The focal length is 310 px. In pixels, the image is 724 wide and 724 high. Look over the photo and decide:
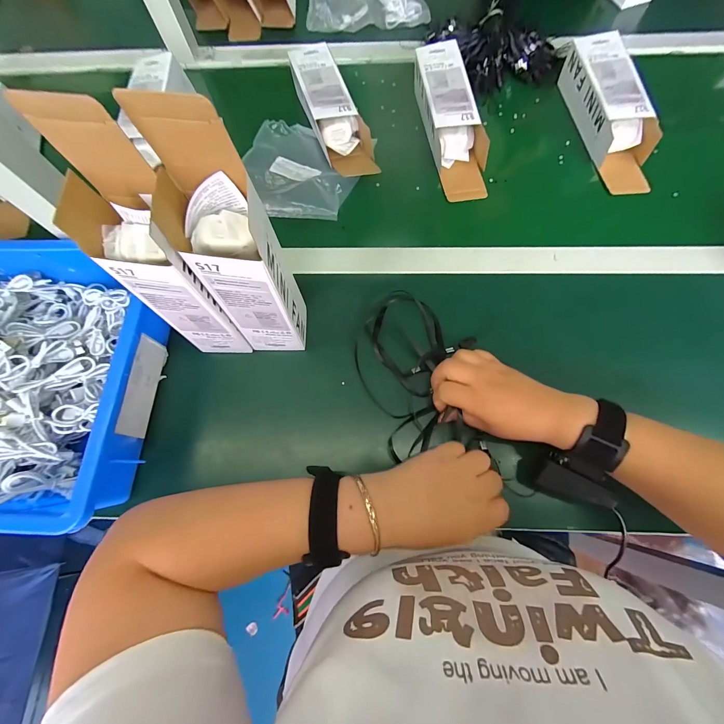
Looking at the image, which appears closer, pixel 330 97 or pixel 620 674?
pixel 620 674

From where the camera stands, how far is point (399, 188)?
0.47 metres

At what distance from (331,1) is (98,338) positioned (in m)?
0.69

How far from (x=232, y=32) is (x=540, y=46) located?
1.820 feet

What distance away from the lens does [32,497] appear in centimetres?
32.2

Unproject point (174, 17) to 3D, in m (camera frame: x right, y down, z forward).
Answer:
(-0.312, -0.571, 0.523)

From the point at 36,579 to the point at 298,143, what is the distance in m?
0.71

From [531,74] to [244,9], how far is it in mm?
535

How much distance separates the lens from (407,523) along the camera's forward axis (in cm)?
25.2

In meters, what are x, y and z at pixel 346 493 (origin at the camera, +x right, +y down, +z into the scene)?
(-0.012, 0.103, 0.246)

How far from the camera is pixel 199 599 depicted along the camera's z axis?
0.23 metres

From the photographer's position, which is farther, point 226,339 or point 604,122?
point 604,122

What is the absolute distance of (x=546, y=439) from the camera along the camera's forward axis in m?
0.29

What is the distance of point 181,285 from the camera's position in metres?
0.24

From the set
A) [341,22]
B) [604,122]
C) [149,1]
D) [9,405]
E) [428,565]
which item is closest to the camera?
[428,565]

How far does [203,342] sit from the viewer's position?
35.4cm

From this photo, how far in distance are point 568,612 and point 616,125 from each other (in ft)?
1.93

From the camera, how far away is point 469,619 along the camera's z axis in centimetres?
19.6

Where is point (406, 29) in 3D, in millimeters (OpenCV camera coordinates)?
(83, -617, 584)

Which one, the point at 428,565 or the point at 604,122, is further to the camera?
the point at 604,122

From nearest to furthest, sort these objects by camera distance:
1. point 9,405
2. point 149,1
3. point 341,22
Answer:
point 9,405
point 149,1
point 341,22

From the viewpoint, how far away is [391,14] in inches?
22.47

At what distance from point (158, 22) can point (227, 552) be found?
800 millimetres
